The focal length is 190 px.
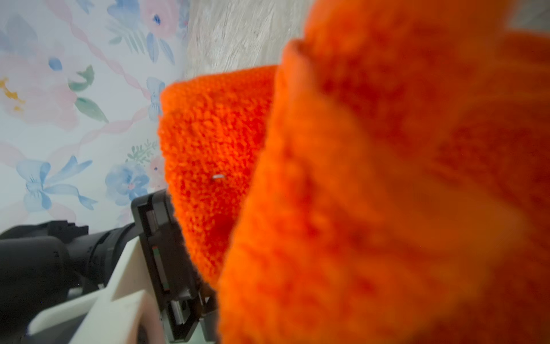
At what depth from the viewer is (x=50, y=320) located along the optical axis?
0.06 meters

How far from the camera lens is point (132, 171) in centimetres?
70.3

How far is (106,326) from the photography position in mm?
61

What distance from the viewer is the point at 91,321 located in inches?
2.45

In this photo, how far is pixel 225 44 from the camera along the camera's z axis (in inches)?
19.69

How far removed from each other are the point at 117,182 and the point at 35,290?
2.187ft

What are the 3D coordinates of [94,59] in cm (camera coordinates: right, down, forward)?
(-51.5, -32.3, 58.7)

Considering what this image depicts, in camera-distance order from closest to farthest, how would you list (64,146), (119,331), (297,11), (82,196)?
1. (119,331)
2. (297,11)
3. (64,146)
4. (82,196)

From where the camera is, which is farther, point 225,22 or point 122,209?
point 122,209

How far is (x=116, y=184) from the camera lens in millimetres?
678

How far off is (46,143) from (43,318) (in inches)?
29.22

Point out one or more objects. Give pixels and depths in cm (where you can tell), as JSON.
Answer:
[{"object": "floral wall", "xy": [44, 104], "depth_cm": 53.4}, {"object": "cloth", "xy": [387, 178]}]

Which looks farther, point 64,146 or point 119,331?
point 64,146

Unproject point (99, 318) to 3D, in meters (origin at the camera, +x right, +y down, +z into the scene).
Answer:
(-0.053, 0.044, 0.063)

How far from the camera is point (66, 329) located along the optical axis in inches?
2.36

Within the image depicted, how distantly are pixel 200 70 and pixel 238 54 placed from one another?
210mm

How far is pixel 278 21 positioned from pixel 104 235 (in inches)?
16.22

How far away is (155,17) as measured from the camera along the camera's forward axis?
2.208 ft
